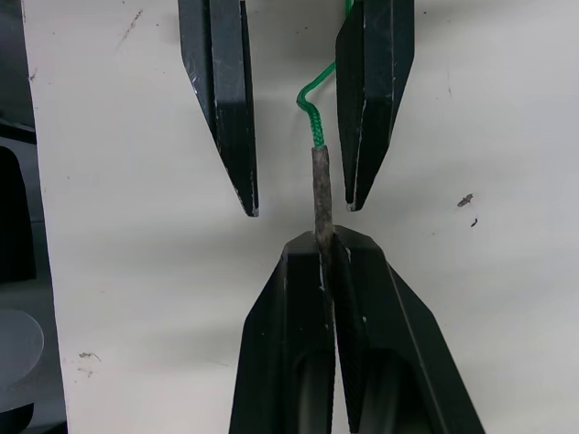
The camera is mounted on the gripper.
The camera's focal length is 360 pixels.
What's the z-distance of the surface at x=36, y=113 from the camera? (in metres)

0.141 metres

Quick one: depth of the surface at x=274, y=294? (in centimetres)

7.3 centimetres

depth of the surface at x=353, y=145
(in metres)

0.095 metres

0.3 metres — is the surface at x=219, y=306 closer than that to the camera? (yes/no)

yes

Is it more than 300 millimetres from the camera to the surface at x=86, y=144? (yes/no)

no

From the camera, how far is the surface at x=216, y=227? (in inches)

5.5 inches

